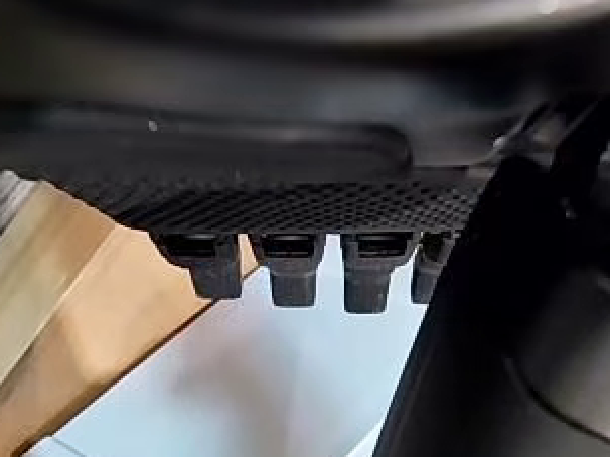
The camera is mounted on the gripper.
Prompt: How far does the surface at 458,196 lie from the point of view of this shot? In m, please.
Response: Estimated at 0.091 m.

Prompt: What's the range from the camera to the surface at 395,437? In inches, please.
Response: 2.5 in, roughly.

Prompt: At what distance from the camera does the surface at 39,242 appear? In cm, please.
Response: 65.3 cm or so.

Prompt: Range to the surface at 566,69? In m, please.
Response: Estimated at 0.047 m.

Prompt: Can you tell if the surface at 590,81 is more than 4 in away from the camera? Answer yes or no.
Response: No

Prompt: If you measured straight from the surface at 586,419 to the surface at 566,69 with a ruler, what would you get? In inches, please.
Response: roughly 1.1 in

